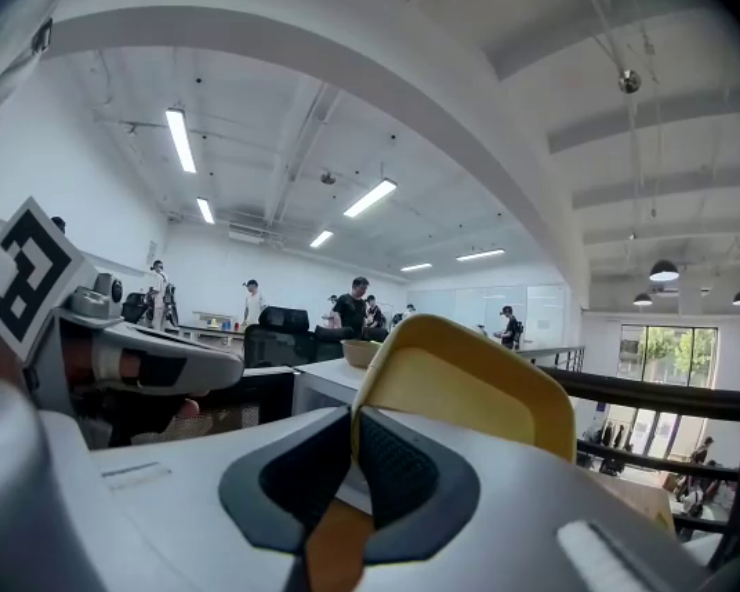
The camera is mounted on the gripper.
**Question:** Estimate depth: pixel (442, 276). No need to be exact.
**Answer:** around 21 feet

**Question:** What is the range offset of pixel (296, 222) behind pixel (291, 174)? No need to be exact.
**Answer:** around 7 feet

**Question:** What's the distance between pixel (296, 222) and pixel (511, 267)? No need to be exact.
**Answer:** around 19 feet

